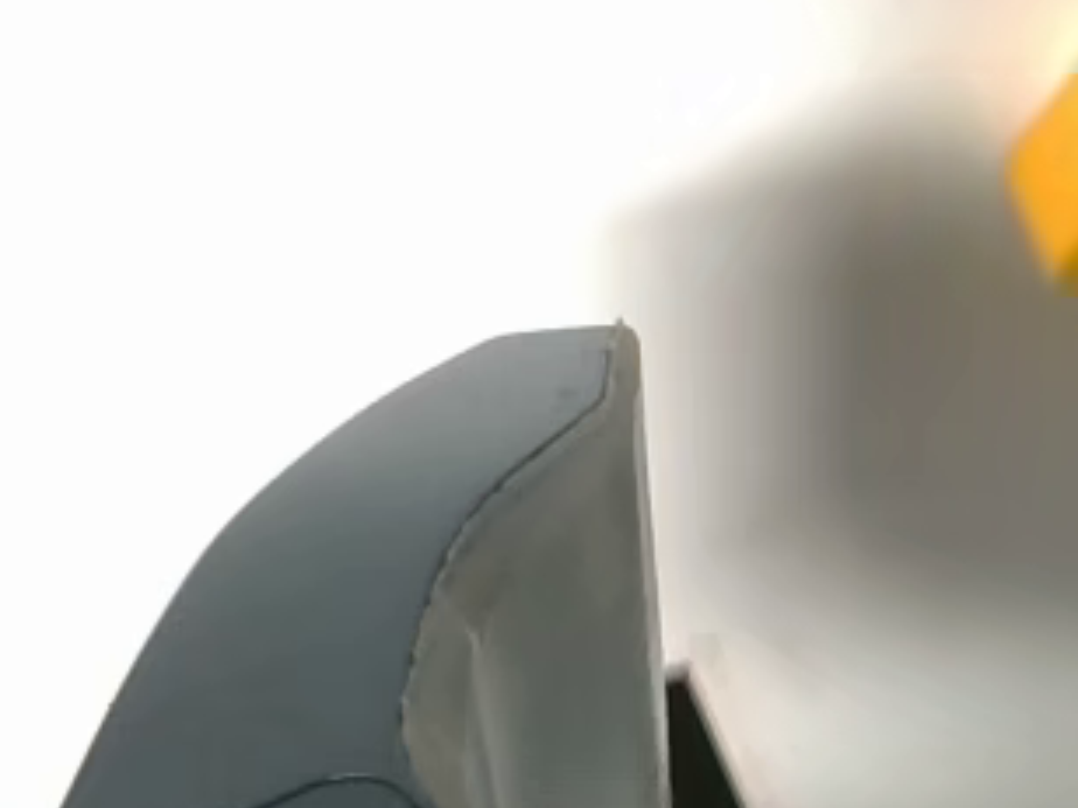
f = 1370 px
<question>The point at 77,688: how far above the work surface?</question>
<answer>0mm</answer>
